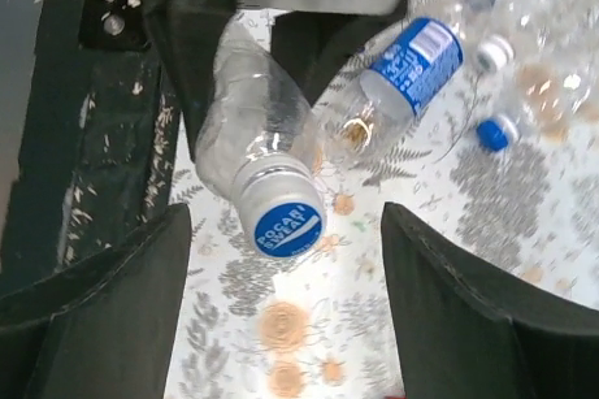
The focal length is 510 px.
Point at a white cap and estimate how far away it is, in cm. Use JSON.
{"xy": [278, 202], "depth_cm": 17.3}
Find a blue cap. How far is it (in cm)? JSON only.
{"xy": [494, 139], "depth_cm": 44.3}
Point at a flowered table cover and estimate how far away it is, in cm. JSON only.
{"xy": [593, 213], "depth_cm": 45.5}
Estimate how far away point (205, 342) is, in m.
0.425
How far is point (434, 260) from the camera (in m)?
0.099
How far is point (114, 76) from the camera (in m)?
0.490
